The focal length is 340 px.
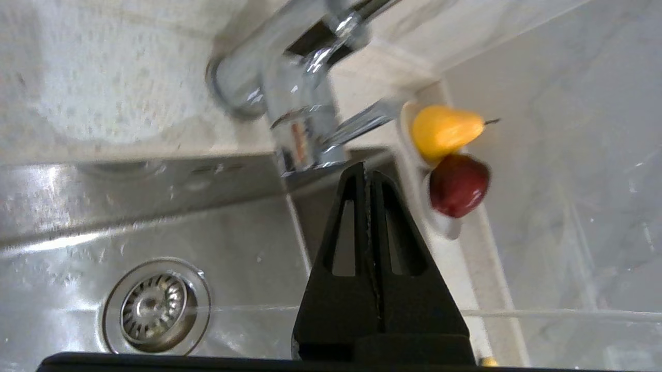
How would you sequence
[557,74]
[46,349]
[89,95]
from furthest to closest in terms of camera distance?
[557,74], [46,349], [89,95]

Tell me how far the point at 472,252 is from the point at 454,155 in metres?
0.16

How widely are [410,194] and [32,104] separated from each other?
39.7 cm

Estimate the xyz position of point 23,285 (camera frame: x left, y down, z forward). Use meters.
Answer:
(0.301, 0.093, 0.326)

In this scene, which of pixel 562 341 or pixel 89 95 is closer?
pixel 89 95

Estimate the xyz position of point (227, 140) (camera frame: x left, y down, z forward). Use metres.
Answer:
(0.080, -0.038, 0.257)

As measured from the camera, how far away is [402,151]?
1.575ft

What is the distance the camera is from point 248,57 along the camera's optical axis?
8.96 inches

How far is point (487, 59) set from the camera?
49.8 centimetres

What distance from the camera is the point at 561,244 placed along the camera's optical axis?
0.47 metres

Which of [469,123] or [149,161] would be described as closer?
[149,161]

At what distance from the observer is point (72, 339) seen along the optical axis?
1.136 feet

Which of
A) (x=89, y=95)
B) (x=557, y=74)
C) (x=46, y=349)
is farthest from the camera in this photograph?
(x=557, y=74)

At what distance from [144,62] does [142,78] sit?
0.01 meters

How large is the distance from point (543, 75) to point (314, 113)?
0.41 metres

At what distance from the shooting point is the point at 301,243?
0.58 meters

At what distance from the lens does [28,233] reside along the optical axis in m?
0.31

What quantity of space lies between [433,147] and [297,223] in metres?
0.26

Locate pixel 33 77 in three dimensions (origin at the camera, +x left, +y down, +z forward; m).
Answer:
(0.151, -0.058, 0.169)

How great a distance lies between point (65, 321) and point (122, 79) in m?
0.29

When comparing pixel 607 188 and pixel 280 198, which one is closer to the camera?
pixel 607 188

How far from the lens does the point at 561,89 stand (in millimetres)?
452

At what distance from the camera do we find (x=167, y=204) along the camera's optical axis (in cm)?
38.8
